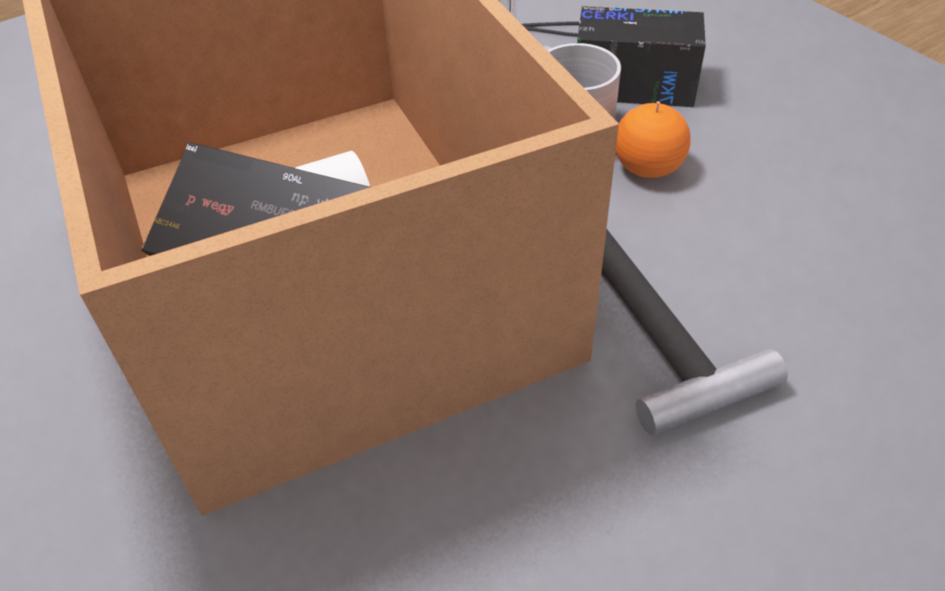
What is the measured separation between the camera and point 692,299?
2.251 ft

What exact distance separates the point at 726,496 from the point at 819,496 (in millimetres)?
62

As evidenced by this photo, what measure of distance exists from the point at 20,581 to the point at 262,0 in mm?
503

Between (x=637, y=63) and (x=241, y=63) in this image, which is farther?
(x=637, y=63)

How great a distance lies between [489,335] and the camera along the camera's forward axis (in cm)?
56.9

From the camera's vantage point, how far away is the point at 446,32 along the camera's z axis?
0.667 metres

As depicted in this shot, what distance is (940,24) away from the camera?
264.1cm

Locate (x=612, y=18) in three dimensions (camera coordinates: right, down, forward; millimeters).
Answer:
(140, -277, 848)

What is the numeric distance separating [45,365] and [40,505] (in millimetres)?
128

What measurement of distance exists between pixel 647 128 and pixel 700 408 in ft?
0.896

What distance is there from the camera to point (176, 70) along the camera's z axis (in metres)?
0.762

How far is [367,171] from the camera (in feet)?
2.637

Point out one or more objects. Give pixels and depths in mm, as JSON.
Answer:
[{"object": "hammer", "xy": [684, 354], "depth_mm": 618}]

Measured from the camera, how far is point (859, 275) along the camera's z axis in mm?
698

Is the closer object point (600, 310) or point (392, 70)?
point (600, 310)

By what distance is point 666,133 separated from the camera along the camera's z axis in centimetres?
74.3

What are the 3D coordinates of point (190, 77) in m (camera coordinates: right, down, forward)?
(-0.257, -0.199, 0.772)

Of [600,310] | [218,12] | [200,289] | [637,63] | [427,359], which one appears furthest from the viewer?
[637,63]
